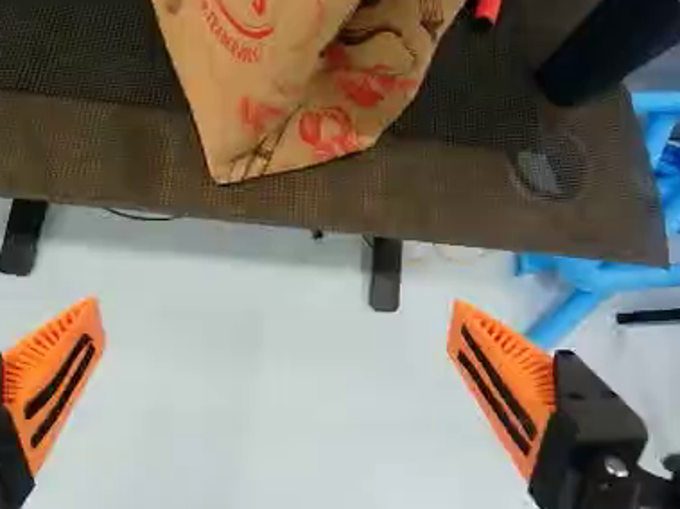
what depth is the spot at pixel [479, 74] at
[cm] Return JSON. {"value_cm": 54.2}
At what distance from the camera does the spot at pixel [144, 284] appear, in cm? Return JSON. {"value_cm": 98.5}
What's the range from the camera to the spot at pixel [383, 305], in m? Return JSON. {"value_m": 1.097}
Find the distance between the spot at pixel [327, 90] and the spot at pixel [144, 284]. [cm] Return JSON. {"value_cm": 80.3}
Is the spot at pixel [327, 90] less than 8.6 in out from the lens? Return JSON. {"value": false}
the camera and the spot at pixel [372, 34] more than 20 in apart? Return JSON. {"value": false}
